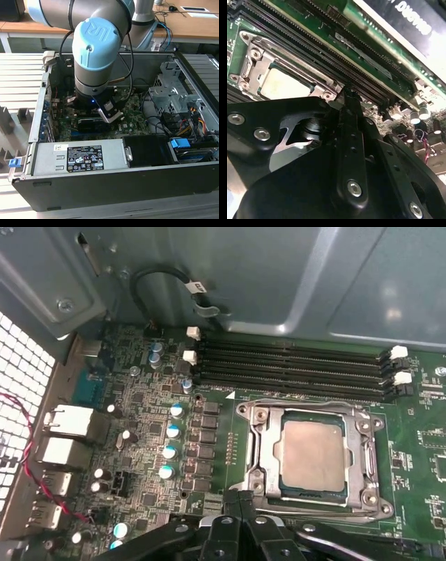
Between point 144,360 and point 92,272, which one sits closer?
point 92,272

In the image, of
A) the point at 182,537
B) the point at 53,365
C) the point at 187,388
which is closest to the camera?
the point at 182,537

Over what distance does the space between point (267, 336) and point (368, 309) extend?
0.071 m

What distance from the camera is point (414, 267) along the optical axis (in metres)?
0.147

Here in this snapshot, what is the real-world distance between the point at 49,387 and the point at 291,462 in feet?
0.503

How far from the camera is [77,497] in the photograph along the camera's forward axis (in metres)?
0.172

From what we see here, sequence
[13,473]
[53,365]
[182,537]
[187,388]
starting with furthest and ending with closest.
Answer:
[187,388]
[53,365]
[13,473]
[182,537]

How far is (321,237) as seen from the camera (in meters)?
0.139

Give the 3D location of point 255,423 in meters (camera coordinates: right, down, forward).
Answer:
(0.023, 0.018, 0.185)

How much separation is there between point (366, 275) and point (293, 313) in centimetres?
5.1

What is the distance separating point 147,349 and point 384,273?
16.2 cm

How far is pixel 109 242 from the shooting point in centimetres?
15.0

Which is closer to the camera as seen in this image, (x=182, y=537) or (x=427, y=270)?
(x=182, y=537)

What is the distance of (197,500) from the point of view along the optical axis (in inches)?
6.79

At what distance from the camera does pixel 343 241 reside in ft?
0.451

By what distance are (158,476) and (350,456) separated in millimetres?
124

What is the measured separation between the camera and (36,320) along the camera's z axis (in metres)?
0.145

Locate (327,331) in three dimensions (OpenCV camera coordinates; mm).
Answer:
(79, -49, 205)

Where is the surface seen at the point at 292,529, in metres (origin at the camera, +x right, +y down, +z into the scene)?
(0.027, 0.051, 0.105)

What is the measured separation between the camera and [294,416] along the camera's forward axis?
0.187 m

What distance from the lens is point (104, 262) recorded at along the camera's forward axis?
0.505 ft

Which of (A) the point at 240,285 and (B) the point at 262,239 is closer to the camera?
(B) the point at 262,239
